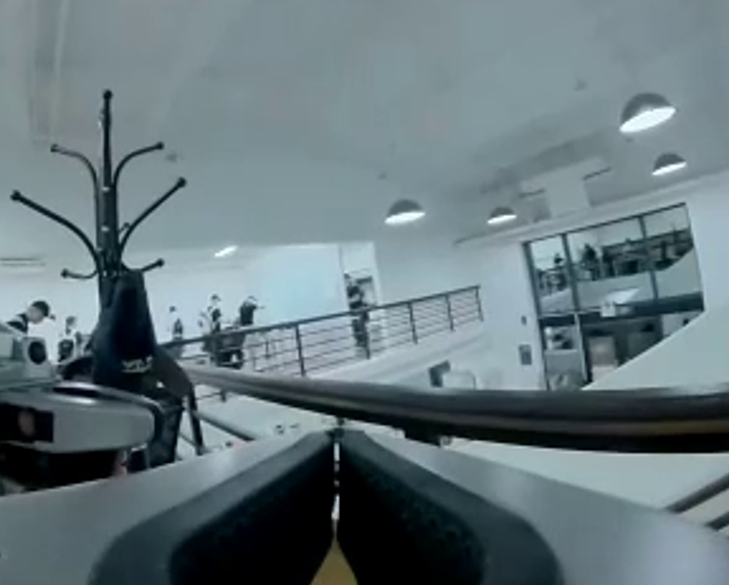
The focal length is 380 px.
- I'm trying to tell which is farther from the camera, pixel (193, 8) or pixel (527, 87). Return JSON.
- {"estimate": "pixel (527, 87)"}
- What margin of depth does pixel (431, 120) have over the black coat rack at (110, 231)? In centimetres, please. Return JSON.
- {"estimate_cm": 395}
